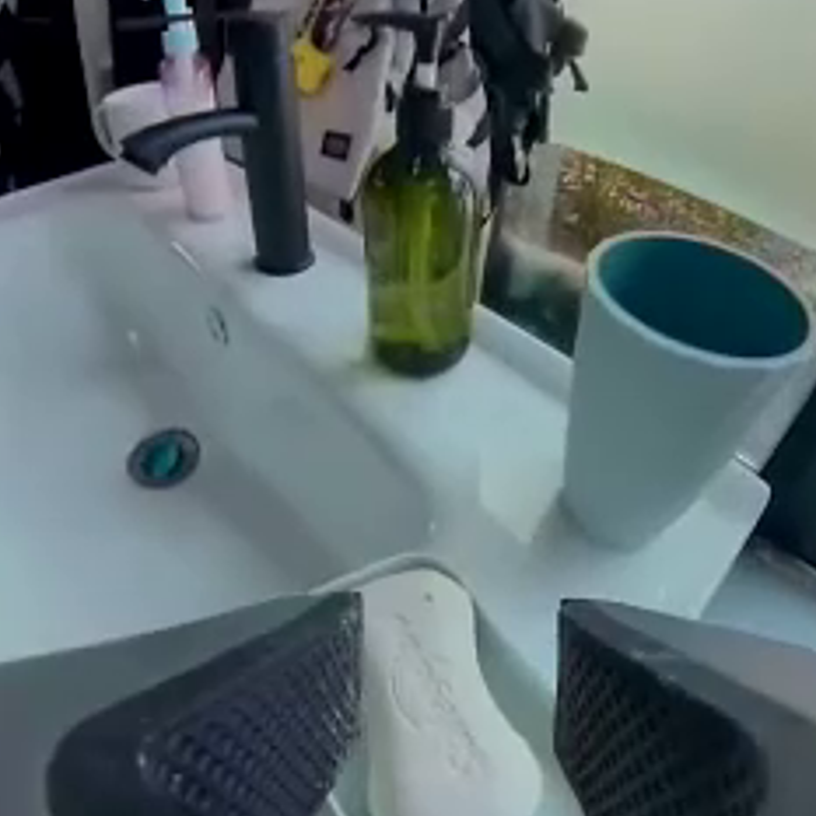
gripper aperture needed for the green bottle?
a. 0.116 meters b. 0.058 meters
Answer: b
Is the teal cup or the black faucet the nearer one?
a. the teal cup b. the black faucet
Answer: a
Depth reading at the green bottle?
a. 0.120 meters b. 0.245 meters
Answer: b
